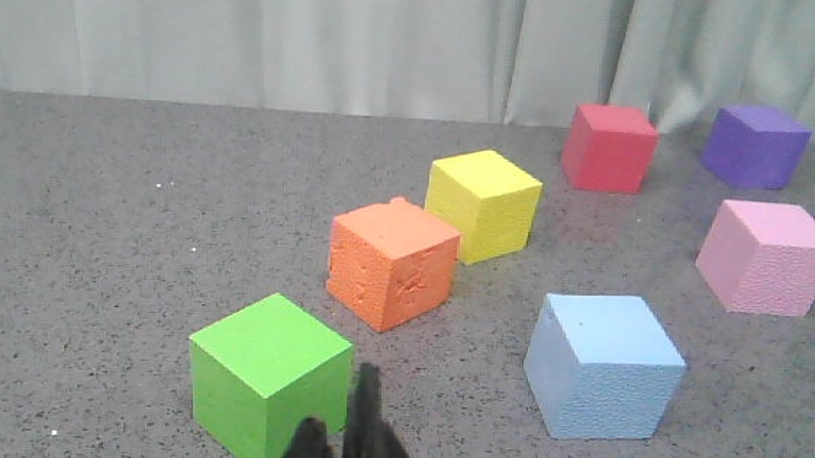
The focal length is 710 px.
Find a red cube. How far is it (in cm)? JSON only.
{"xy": [609, 145], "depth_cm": 63.5}
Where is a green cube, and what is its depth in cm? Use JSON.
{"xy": [269, 367], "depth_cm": 34.7}
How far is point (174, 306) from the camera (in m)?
0.477
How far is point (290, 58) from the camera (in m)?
0.728
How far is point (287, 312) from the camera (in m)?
0.383
